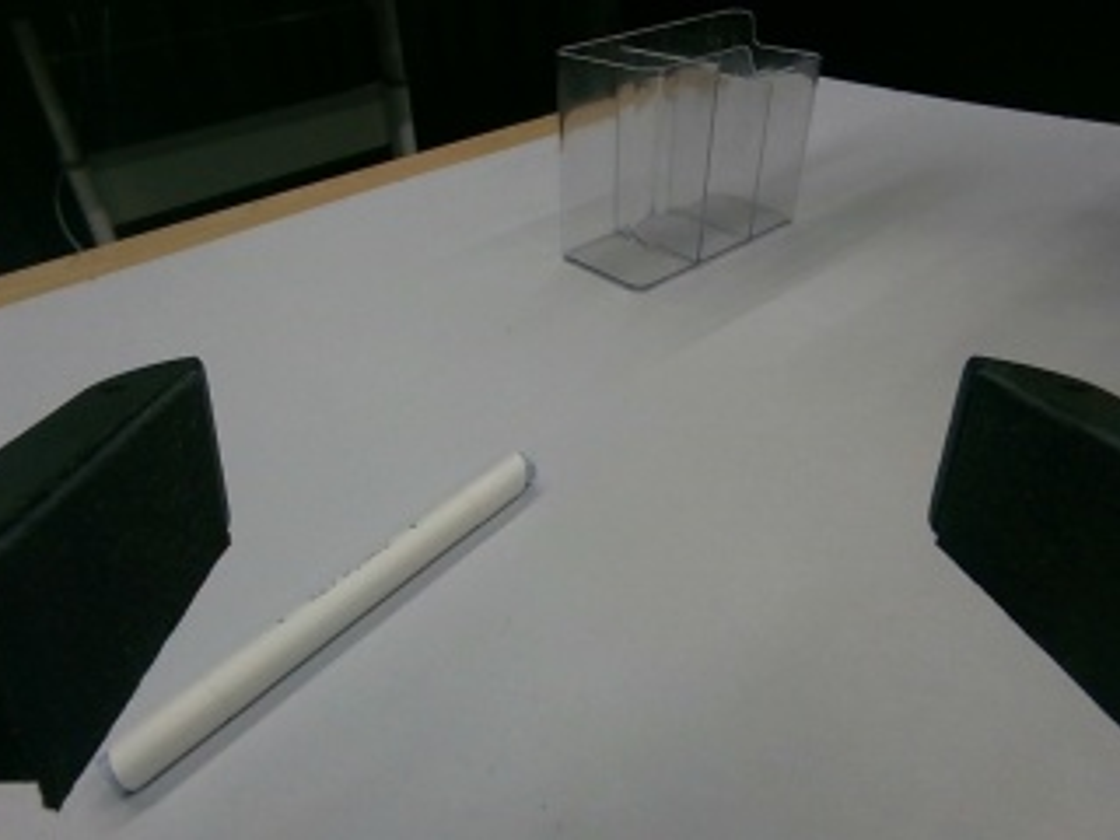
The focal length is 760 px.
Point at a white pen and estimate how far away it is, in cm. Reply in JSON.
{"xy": [208, 705], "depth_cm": 19.1}
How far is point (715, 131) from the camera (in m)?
0.353
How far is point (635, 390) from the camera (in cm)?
30.8
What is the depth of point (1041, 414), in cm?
7.8
